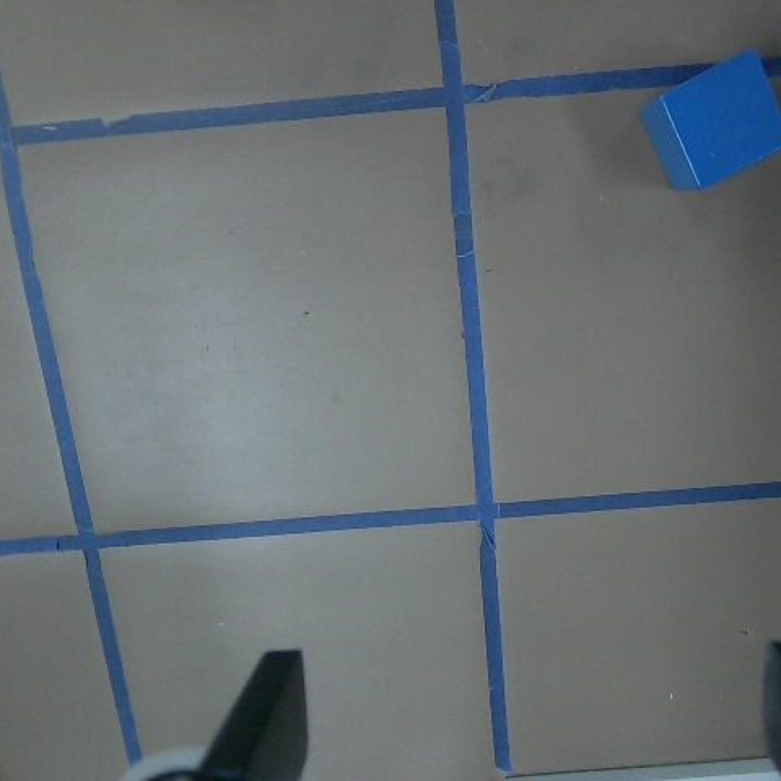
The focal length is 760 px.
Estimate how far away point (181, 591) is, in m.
0.474
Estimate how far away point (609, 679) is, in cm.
48.8
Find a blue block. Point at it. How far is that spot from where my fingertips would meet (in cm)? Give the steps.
Where the fingertips would meet: at (529, 663), depth: about 16.0 cm
Blue block: at (718, 122), depth: about 35.7 cm
Ahead = object depth - fingertip depth = 35.7 - 16.0 = 19.7 cm
Right of the fingertips: about 10.4 cm
Down from the fingertips: about -18.4 cm
Distance = sqrt(ahead^2 + right^2 + down^2) = sqrt(19.7^2 + 10.4^2 + (-18.4)^2) = 28.9 cm
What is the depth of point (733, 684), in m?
0.489
